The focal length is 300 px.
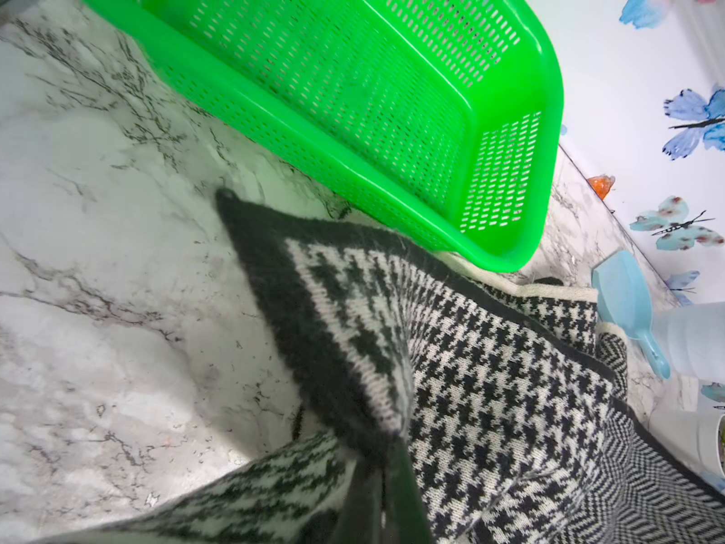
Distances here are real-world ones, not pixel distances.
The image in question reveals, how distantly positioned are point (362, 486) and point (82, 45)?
12.17 inches

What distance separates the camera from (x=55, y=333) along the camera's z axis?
0.196 metres

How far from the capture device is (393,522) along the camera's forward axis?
5.9 centimetres

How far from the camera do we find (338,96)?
0.984ft

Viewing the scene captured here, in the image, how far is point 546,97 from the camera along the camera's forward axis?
12.37 inches

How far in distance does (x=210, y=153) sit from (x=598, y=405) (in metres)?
0.438

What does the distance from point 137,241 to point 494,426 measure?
0.318 meters

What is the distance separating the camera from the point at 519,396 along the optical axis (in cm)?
27.5

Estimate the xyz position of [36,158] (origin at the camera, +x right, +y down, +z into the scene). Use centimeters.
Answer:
(-20.4, -6.6, 20.2)

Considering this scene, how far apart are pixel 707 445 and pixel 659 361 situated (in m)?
0.125

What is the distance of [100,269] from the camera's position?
8.23 inches

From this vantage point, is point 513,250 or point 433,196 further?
point 433,196

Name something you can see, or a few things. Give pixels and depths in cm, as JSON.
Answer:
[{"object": "basket", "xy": [360, 94], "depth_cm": 31.1}]

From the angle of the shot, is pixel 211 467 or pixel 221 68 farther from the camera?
pixel 211 467

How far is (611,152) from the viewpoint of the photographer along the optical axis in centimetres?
48.4

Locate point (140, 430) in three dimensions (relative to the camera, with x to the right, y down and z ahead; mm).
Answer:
(-148, 99, 208)

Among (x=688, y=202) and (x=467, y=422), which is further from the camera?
(x=688, y=202)

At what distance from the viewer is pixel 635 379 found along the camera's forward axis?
1.676 feet
